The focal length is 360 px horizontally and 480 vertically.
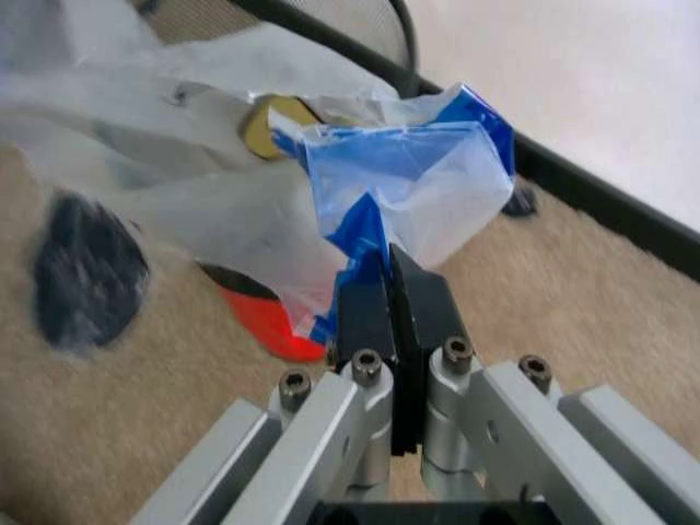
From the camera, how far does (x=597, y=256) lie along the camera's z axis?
18.55 inches

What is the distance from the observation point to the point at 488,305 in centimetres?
45.1

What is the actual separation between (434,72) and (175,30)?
1.683ft

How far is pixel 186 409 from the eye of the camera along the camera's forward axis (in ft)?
1.377

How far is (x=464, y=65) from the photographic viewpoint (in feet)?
1.579

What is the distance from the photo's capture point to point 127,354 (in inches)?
17.65

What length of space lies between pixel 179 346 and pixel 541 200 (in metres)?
0.517

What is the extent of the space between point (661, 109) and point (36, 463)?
754 millimetres

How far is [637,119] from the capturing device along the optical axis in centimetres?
39.2

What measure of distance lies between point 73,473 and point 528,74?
2.111 feet

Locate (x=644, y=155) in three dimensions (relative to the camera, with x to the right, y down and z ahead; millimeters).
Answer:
(349, -95, 408)

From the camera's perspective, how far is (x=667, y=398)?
0.401 metres

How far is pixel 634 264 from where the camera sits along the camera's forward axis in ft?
1.522

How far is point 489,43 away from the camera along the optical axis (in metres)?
0.444

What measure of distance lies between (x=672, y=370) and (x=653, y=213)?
14.4 cm

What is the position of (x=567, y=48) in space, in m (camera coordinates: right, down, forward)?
(0.249, -0.183, 0.395)

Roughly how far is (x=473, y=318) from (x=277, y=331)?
0.244m

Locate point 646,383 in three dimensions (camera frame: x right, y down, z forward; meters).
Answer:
(0.351, 0.104, 0.408)

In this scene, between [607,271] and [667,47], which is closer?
[667,47]
